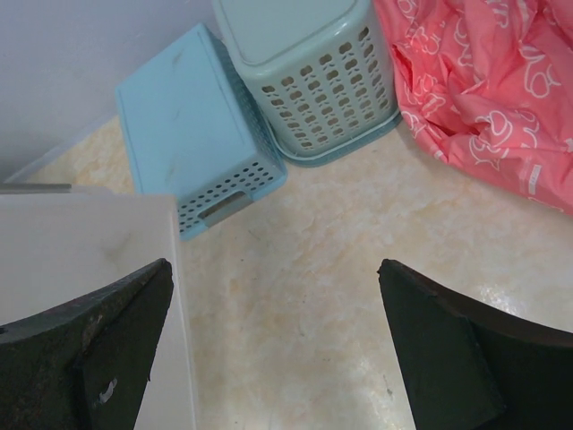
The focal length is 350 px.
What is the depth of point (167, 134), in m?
0.503
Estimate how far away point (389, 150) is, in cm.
46.0
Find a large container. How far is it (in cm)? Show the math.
Position in the image: (313, 62)
Edges: (248, 88), (385, 42)
Apparent size = sqrt((385 - 248)^2 + (88 - 42)^2) = 145 px
True size ≈ 15.7 cm
Distance = focal length * true size / apparent size = 350 * 15.7 / 145 = 37.9 cm
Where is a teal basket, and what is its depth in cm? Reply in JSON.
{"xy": [201, 145], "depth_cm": 47.2}
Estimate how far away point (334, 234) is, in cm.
45.9
